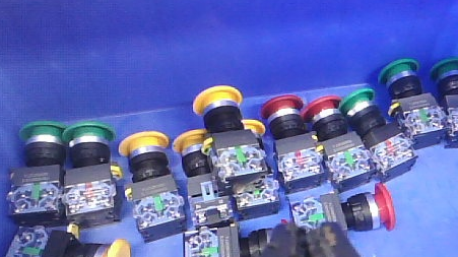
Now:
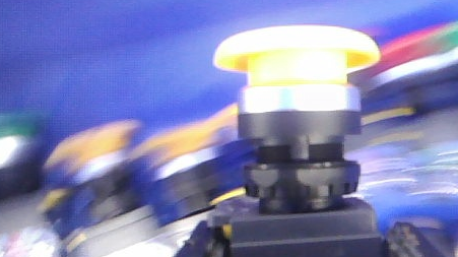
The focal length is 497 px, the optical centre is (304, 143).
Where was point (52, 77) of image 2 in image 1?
[144, 89]
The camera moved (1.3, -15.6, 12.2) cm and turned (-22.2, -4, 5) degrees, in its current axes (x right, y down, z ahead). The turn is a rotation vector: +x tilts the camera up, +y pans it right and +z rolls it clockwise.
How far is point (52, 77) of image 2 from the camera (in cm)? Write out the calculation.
Same point in image 1: (144, 89)
Lens distortion: small
Without the rotation = (144, 89) rotated by (22.2, 4, -5) degrees = (151, -107)
Shift in y = -107 − 77 = -184 px
Pixels from centre = -107 − 143 = -250 px
Depth = (focal length × move down − pixels from centre × move ahead) ÷ shift = (497 × (-15.6) − (-250) × 12.2) ÷ (-184) = (-7753.2 − (-3050)) ÷ (-184) = -4703.2 ÷ (-184) = 25.6 cm
